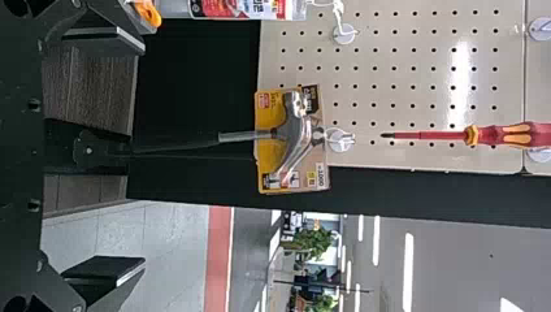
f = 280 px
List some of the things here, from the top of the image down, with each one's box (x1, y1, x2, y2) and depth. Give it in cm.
- white pegboard: [259, 0, 524, 173]; 43.2 cm
- white pegboard hook: [307, 0, 360, 46]; 44.3 cm
- red yellow screwdriver: [381, 122, 551, 148]; 32.3 cm
- white pegboard hook: [324, 127, 356, 153]; 41.1 cm
- green potted plant: [282, 226, 333, 261]; 631.4 cm

